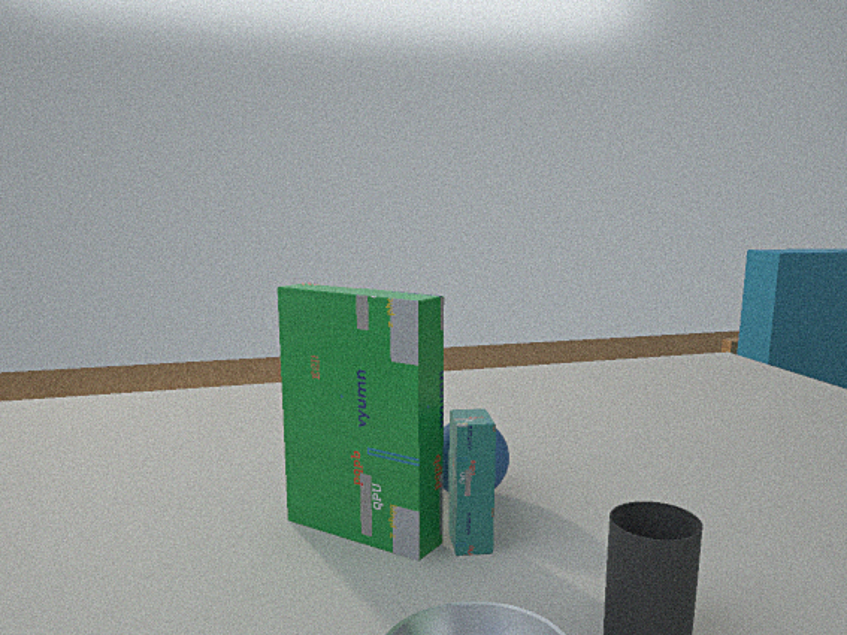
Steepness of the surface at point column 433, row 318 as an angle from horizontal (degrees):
90°
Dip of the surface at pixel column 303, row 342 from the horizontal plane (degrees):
90°
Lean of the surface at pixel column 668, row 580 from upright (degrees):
0°
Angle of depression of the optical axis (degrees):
9°
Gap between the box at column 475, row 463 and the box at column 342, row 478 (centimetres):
0.7 cm
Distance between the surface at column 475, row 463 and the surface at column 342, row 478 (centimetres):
10.0 cm
